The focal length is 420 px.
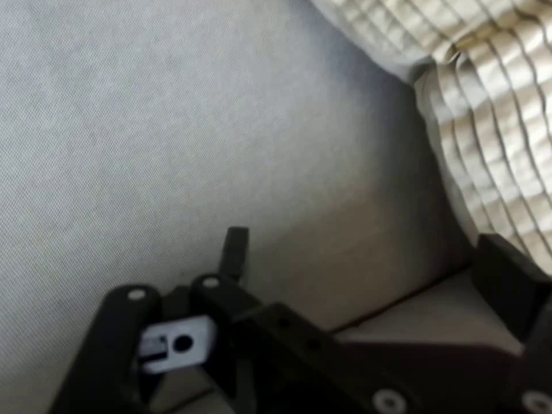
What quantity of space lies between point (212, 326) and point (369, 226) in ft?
1.016

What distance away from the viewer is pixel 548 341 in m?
0.088

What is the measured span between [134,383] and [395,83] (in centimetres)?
35.2

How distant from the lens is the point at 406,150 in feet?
1.294

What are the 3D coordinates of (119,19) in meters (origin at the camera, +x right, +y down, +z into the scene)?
(-0.111, -0.133, 0.299)

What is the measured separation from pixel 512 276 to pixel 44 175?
304 millimetres

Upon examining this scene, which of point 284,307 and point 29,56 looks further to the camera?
point 29,56

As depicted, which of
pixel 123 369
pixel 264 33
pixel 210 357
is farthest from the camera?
pixel 264 33

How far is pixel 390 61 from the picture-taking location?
0.977ft

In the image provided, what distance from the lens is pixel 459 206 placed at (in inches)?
12.88

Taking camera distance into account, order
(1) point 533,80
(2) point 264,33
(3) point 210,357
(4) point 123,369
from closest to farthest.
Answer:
(4) point 123,369 → (3) point 210,357 → (1) point 533,80 → (2) point 264,33

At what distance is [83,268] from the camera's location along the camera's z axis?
33.3 centimetres

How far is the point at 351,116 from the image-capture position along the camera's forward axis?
1.218ft

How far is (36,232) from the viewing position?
0.316 meters

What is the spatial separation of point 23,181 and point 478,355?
1.036ft

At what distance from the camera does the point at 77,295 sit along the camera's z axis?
0.336 metres

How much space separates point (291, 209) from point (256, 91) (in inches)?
4.21

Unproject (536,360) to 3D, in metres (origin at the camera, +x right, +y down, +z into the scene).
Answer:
(0.050, 0.029, 0.081)

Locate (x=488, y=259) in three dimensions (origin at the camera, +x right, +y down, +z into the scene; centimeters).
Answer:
(7.5, 1.8, 15.0)

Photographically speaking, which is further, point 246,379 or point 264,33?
point 264,33

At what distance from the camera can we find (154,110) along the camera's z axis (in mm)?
321

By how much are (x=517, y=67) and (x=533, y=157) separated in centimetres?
6.0

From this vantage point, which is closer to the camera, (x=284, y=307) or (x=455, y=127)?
(x=284, y=307)
